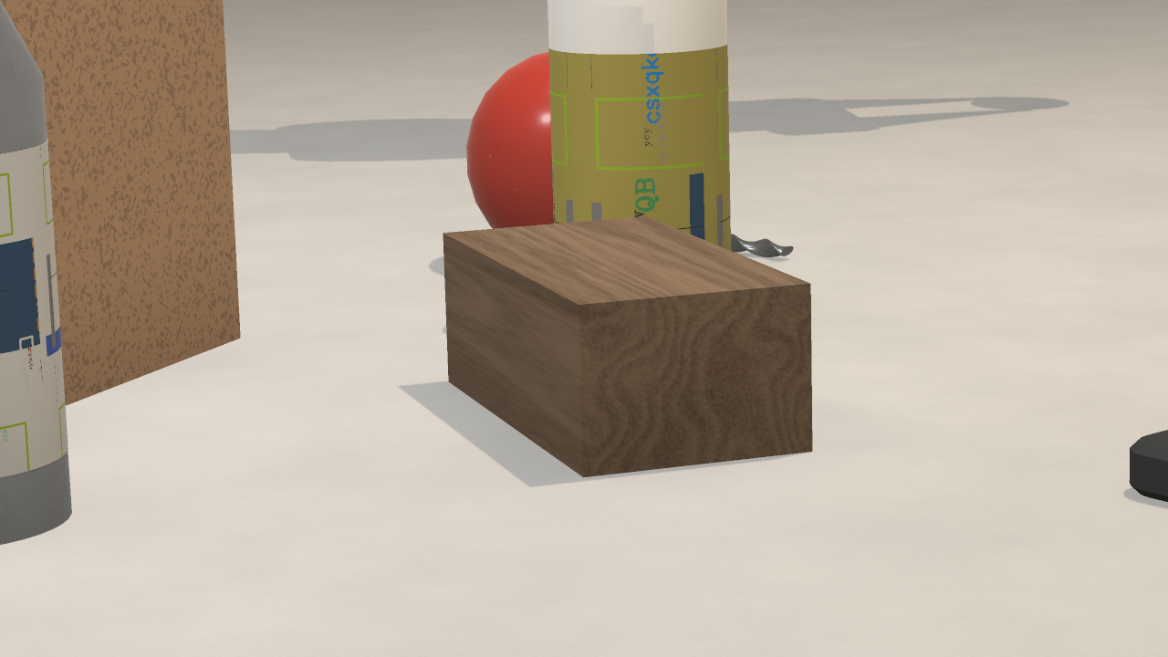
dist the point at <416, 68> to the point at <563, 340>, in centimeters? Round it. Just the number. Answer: 93
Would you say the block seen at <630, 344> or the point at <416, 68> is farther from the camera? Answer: point at <416, 68>
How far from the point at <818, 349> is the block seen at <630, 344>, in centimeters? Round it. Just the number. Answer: 15
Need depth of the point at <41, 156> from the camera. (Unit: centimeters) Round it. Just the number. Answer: 59
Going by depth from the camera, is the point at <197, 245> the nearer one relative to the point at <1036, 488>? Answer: no
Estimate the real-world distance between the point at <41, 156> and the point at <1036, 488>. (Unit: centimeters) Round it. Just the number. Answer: 23
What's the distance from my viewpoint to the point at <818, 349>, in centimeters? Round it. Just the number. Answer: 77
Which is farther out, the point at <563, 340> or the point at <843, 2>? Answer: point at <843, 2>
